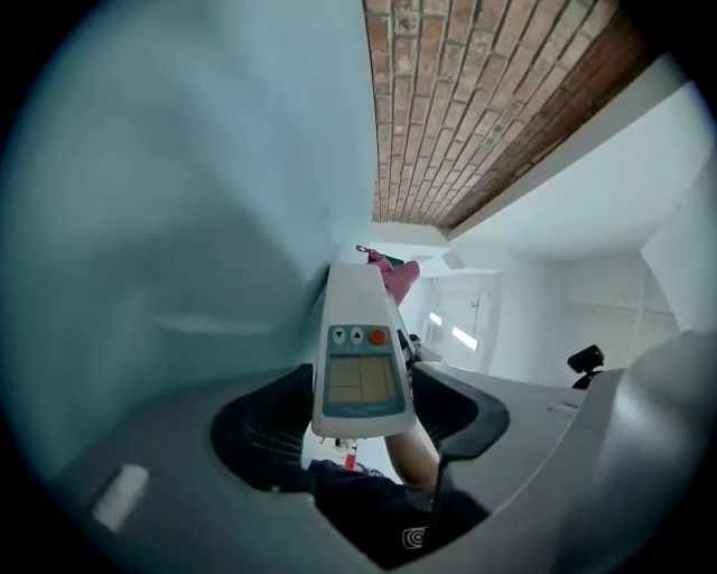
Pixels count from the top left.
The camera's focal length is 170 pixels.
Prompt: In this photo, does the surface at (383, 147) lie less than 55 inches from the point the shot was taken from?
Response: Yes

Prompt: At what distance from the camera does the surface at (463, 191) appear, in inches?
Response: 31.6

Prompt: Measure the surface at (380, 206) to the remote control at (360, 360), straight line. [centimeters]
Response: 121.6

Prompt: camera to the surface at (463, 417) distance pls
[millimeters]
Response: 49

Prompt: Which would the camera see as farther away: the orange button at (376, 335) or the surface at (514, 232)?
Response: surface at (514, 232)

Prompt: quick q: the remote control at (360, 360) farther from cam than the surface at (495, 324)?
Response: No

